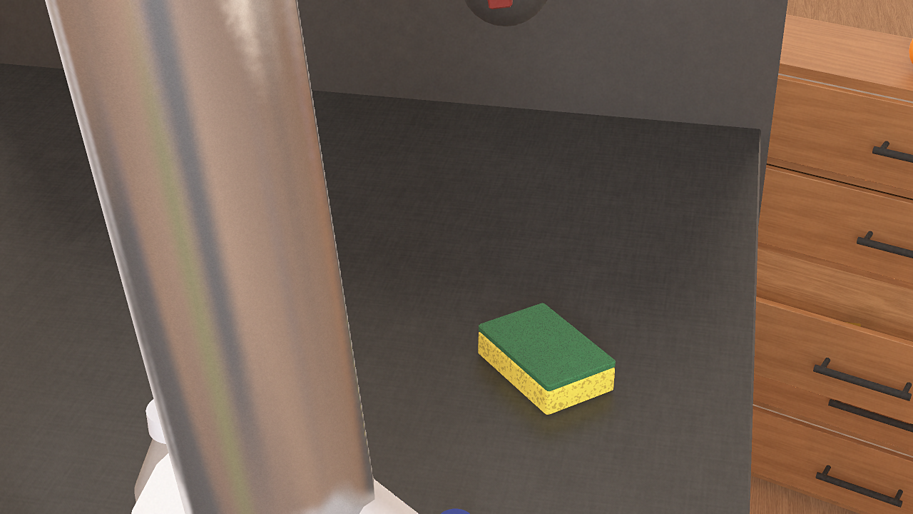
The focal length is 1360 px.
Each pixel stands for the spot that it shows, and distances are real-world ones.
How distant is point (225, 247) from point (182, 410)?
0.261 feet

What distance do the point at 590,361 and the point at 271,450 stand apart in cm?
55.1

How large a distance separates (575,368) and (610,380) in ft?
0.110

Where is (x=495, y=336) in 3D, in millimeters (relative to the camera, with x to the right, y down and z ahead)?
(30, 62, 1054)

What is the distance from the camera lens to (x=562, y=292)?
3.819 feet

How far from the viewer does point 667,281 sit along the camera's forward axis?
1180mm

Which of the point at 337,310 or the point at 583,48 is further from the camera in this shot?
the point at 583,48

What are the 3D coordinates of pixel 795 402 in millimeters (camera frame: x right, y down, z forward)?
(550, 237, 2203)

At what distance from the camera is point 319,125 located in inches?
57.29

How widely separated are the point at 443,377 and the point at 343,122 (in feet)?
1.586

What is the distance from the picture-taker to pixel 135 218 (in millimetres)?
448

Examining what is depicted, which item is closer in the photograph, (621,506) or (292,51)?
(292,51)

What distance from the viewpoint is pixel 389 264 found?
3.949ft

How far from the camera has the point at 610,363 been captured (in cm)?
102.4

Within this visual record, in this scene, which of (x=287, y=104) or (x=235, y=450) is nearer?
(x=287, y=104)

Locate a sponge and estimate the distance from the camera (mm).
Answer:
[546,358], 1029 mm

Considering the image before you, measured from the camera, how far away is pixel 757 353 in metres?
2.036

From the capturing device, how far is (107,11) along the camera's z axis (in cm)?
40.2
